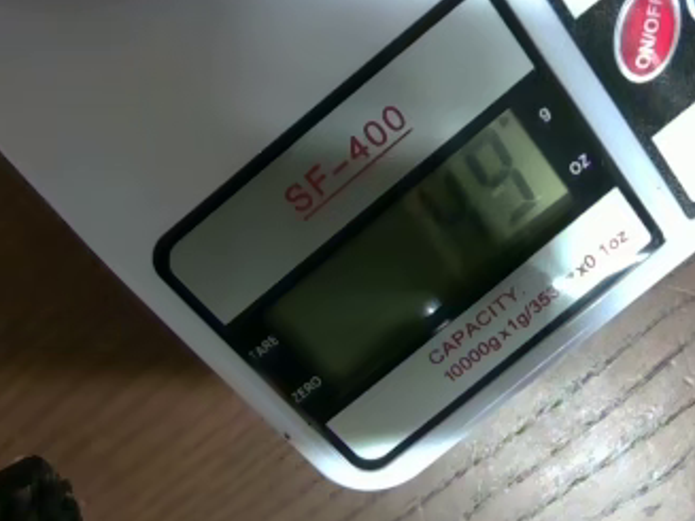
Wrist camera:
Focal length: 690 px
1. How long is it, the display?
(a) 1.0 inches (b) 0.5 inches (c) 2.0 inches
(c) 2.0 inches
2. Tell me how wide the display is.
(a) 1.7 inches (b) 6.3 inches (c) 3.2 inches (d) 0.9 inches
(d) 0.9 inches
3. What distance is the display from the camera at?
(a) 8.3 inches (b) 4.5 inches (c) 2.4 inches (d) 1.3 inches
(b) 4.5 inches
